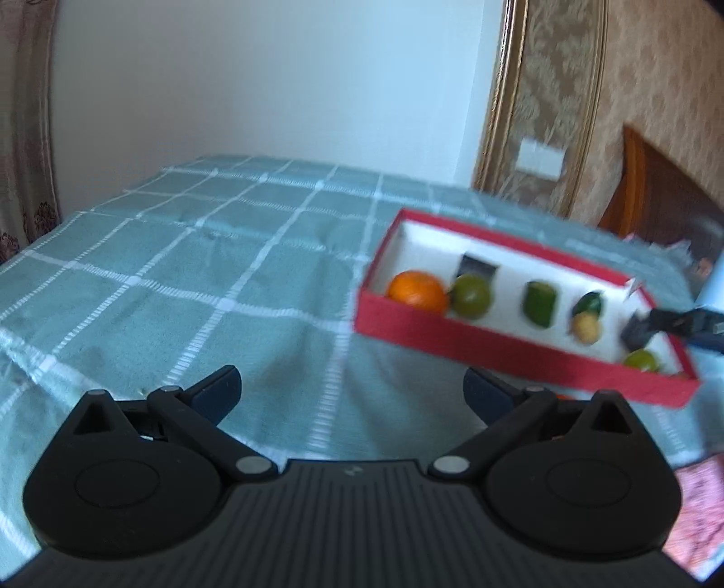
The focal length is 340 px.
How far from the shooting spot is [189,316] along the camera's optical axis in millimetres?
211

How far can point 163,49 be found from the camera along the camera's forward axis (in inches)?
23.23

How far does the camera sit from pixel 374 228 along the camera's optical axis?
0.380 metres

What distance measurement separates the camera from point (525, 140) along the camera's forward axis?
0.770m

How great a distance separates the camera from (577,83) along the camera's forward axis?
0.689 m

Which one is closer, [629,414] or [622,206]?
[629,414]

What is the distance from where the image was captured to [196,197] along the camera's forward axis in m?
0.400

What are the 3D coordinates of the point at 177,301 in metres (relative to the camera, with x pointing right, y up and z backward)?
(-0.127, -0.010, -0.221)

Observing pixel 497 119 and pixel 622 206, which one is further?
pixel 622 206

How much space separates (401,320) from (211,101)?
2.590 ft

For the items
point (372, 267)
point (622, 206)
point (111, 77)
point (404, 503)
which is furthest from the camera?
point (622, 206)

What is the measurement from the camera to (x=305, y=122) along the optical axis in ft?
2.515

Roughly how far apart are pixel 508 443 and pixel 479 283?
7.29 inches

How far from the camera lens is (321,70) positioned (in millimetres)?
699

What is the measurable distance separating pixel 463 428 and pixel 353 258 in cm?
18.8

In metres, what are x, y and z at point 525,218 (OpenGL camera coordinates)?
(0.310, 0.123, -0.545)

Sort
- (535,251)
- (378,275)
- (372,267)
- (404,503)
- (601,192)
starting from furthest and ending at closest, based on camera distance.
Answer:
(601,192) → (535,251) → (378,275) → (372,267) → (404,503)

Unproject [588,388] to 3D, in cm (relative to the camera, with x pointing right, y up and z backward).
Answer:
(16.4, -7.1, -18.6)

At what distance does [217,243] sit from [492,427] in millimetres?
288

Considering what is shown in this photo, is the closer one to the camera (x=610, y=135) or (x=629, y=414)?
(x=629, y=414)

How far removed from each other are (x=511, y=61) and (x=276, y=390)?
0.892m

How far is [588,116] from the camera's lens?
745mm

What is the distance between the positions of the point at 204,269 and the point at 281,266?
6.5 cm
